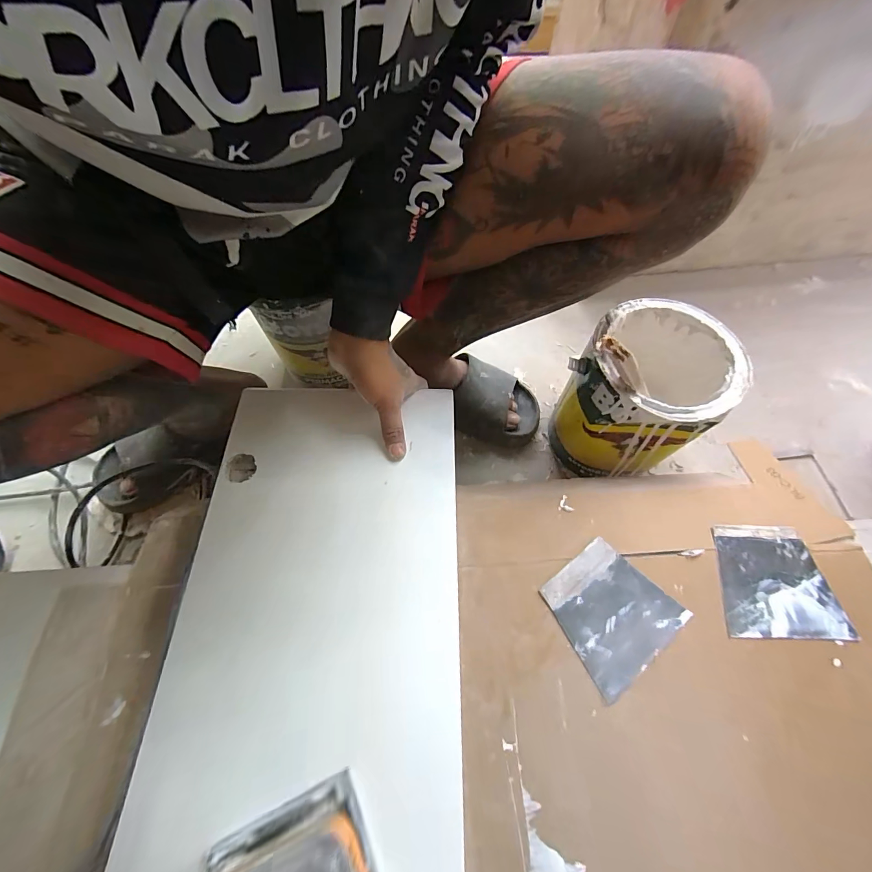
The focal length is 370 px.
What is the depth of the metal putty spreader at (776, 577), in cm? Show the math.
Edges: (726, 627), (854, 627)
Actual size ~ 12.0 cm
Size in the image = 854 - 726 = 128 px
Distance from the camera = focal length * actual size / size in the image = 370 * 12.0 / 128 = 34.7 cm
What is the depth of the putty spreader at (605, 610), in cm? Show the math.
Edges: (556, 573), (651, 662)
Actual size ~ 12.1 cm
Size in the image = sqrt((651 - 556)**2 + (662 - 573)**2) = 130 px
Distance from the camera = focal length * actual size / size in the image = 370 * 12.1 / 130 = 34.4 cm
